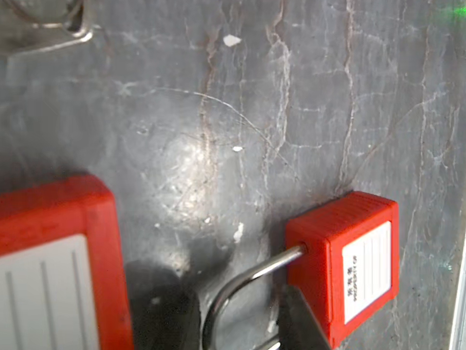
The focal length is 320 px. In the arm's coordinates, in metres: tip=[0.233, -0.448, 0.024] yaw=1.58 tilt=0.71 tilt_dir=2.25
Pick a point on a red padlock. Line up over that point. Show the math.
Red padlock: pixel (340, 239)
Where the gripper would land: (231, 307)
Offset right in the picture ≈ 0.038 m
Offset up in the picture ≈ 0.015 m
Picture right, in the arm's axes = (cos(yaw), sin(yaw)) = (cos(1.58), sin(1.58)) = (-0.009, 1.000)
Picture up, in the arm's axes = (-sin(yaw), cos(yaw)) = (-1.000, -0.009)
Move = offset right × picture right + offset up × picture up = 0.038 × (-0.009, 1.000) + 0.015 × (-1.000, -0.009) = (-0.015, 0.038) m
New position = tip + move = (0.233, -0.448) + (-0.015, 0.038) = (0.218, -0.410) m
Distance to move = √((-0.015)² + 0.038²) = 0.041 m
Lined up before the move (within 0.02 m)? 0.041 ≥ 0.02, so no
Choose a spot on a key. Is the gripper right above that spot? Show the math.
Key: pixel (45, 20)
Where the gripper would land: (231, 307)
Offset right in the picture ≈ -0.046 m
Offset up in the picture ≈ 0.074 m
Picture right, in the arm's axes = (cos(yaw), sin(yaw)) = (cos(1.58), sin(1.58)) = (-0.009, 1.000)
Picture up, in the arm's axes = (-sin(yaw), cos(yaw)) = (-1.000, -0.009)
Move = offset right × picture right + offset up × picture up = -0.046 × (-0.009, 1.000) + 0.074 × (-1.000, -0.009) = (-0.074, -0.047) m
New position = tip + move = (0.233, -0.448) + (-0.074, -0.047) = (0.159, -0.495) m
Distance to move = √((-0.074)² + (-0.047)²) = 0.088 m
Lined up (within 0.02 m)? 0.088 ≥ 0.02, so no
